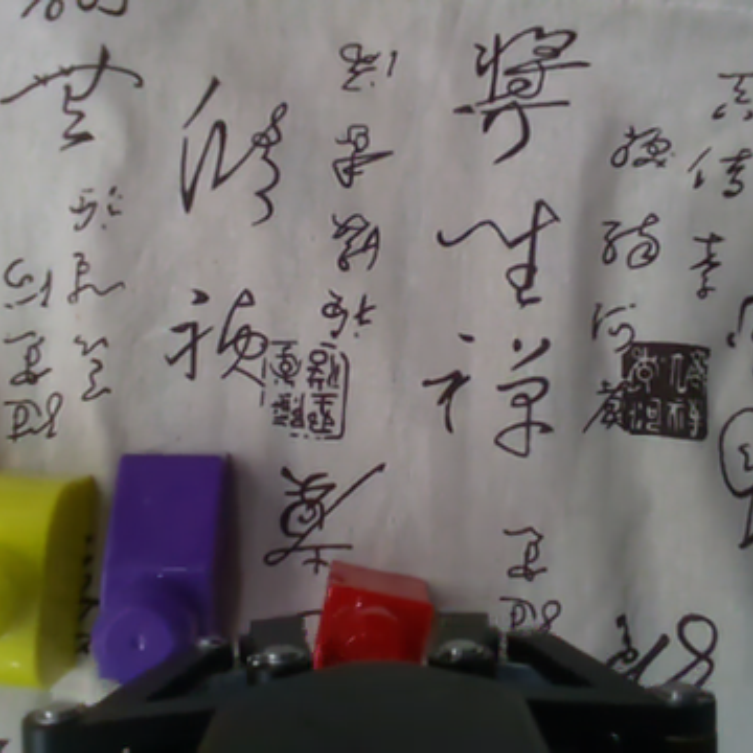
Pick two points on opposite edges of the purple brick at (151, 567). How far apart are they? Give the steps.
Real span ≈ 3.3 cm
Edges: (104, 566), (219, 570)
Apparent span = √((219 − 104)² + (570 − 566)²) = 115 px
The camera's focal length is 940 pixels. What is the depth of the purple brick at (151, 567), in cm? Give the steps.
Depth = focal length × real span / apparent span = 940 × 3.3 / 115 = 27.0 cm
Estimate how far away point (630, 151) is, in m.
0.314
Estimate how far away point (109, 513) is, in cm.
28.0
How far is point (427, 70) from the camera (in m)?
0.314
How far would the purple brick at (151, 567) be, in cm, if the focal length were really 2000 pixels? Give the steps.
Depth = focal length × real span / apparent span = 2000 × 3.3 / 115 = 57.4 cm
